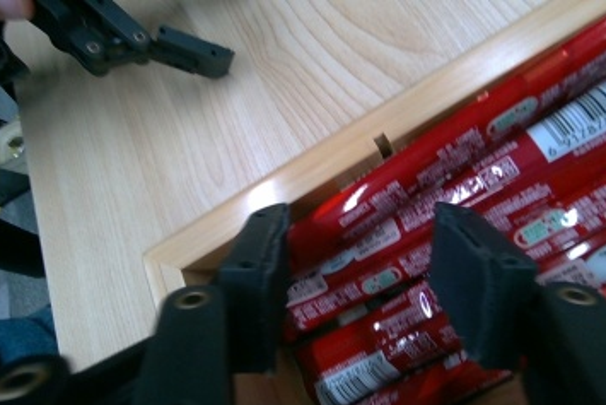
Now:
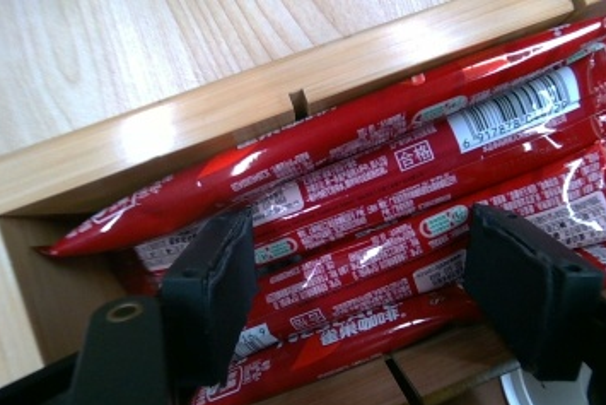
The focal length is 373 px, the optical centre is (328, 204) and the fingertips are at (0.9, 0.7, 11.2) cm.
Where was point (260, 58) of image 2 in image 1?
[344, 122]
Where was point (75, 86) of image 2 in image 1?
[222, 187]
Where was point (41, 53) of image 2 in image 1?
[199, 170]
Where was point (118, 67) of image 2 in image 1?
[249, 166]
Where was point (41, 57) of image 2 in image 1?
[199, 172]
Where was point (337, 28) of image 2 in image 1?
[401, 82]
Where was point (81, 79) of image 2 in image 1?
[225, 181]
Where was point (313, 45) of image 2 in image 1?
[384, 100]
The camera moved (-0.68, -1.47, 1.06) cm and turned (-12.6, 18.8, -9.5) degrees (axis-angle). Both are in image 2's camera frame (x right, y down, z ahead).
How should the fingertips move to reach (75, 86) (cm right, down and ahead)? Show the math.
Match in image 1: (222, 187)
Lens distortion: small
Corrected for the turn = (222, 187) rotated by (12.6, -18.8, 9.5) degrees = (75, 59)
Disparity in y = 59 - 86 = -27 px
Pixels from centre = 59 - 204 = -145 px
Depth = (focal length × move down - pixels from centre × move ahead) / disparity = (373 × (-1.47) - (-145) × 1.06) / (-27) = (-548.31 - (-153.7)) / (-27) = -394.61 / (-27) = 14.6 cm
Right of the camera = (x - centre x) × depth / focal length = (75 - 328) × 14.6 / 373 = -9.9 cm
Down from the camera = (y - centre y) × depth / focal length = (86 - 204) × 14.6 / 373 = -4.6 cm
Offset = (right, down, depth) - fingertips = (-9.9, -4.6, 14.6) - (0.9, 0.7, 11.2) = (-10.8, -5.3, 3.4) cm
Would closing now pinch that exact spot? no
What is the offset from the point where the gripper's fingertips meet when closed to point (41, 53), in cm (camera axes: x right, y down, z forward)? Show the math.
Match in image 1: (199, 170)
Lens distortion: small
Corrected for the turn = (199, 170) rotated by (12.6, -18.8, 9.5) degrees = (42, 29)
Disparity in y = 29 - 53 = -24 px
Pixels from centre = 29 - 204 = -175 px
Depth = (focal length × move down - pixels from centre × move ahead) / disparity = (373 × (-1.47) - (-175) × 1.06) / (-24) = (-548.31 - (-185.5)) / (-24) = -362.81 / (-24) = 15.1 cm
Right of the camera ≈ -11.8 cm
Down from the camera ≈ -6.2 cm
Offset = (right, down, depth) - fingertips = (-11.8, -6.2, 15.1) - (0.9, 0.7, 11.2) = (-12.7, -6.9, 3.9) cm
Would closing now pinch that exact spot? no
